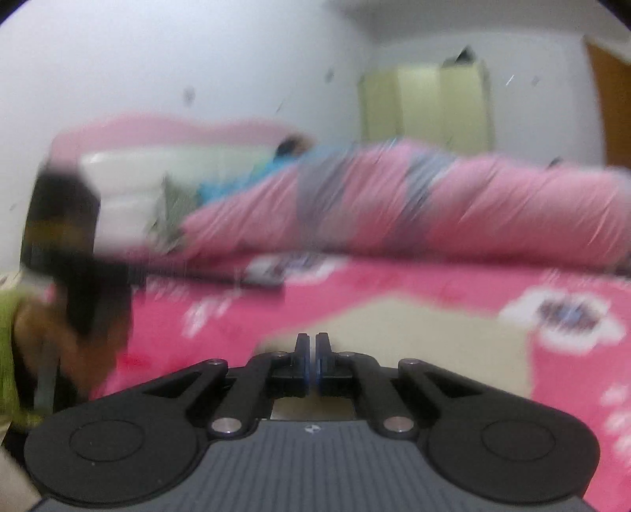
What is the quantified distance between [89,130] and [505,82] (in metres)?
2.902

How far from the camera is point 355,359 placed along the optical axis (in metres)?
0.095

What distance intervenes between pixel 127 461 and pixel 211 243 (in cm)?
82.0

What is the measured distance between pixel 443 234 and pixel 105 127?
1.242m

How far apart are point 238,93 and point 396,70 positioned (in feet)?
4.507

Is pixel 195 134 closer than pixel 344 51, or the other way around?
pixel 195 134

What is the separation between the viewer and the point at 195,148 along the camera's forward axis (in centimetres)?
117.6

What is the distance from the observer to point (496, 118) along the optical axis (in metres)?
1.891

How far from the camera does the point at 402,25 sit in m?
2.090

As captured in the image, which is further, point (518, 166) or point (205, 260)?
point (205, 260)

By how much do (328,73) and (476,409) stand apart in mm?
2387

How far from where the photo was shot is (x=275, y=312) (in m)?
0.466

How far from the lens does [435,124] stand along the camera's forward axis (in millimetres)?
1917

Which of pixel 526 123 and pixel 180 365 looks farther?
pixel 526 123

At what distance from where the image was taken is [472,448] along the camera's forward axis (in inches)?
1.73

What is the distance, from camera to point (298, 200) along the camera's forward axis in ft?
2.445

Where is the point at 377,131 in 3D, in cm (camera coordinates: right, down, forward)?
(54.5, -115.0, 221.0)

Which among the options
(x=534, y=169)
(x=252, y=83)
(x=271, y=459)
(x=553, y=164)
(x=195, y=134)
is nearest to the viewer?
(x=271, y=459)

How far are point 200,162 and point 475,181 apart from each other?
1.107 m

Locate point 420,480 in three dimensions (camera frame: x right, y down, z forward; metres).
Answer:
(0.019, 0.037, 0.039)

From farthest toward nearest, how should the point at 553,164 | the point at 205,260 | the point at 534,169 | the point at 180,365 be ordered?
the point at 553,164 → the point at 205,260 → the point at 534,169 → the point at 180,365

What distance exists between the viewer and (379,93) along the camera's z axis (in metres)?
2.078

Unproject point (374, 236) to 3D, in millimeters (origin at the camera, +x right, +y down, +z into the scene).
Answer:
(158, -87, 731)
